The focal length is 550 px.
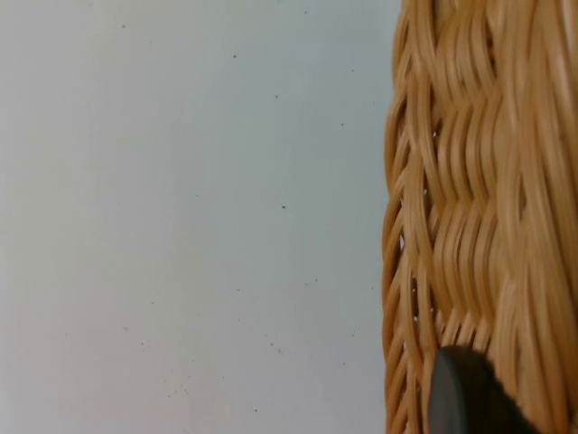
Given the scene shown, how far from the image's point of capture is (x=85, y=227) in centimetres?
27.9

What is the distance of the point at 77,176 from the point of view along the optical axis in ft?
0.916

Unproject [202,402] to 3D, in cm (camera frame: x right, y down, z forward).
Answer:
(-4.7, 9.3, 29.4)

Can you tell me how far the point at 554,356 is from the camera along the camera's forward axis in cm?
9.6

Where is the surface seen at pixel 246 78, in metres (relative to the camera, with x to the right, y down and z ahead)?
(-0.027, -0.085, 0.317)

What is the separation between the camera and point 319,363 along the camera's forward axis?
319 millimetres

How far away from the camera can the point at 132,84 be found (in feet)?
0.962

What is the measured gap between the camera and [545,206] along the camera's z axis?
0.323 ft

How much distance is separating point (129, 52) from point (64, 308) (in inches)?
5.34

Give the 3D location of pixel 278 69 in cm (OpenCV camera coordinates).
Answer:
(-0.8, -9.2, 32.6)

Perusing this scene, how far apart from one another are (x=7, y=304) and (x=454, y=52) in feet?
0.754

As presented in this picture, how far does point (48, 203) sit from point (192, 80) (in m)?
0.100

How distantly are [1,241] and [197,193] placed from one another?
9.7 centimetres

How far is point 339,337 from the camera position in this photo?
1.070 ft

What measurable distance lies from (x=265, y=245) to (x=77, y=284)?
100mm

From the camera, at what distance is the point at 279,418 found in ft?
1.010

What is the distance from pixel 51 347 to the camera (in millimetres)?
268

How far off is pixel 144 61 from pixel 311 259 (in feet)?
0.465
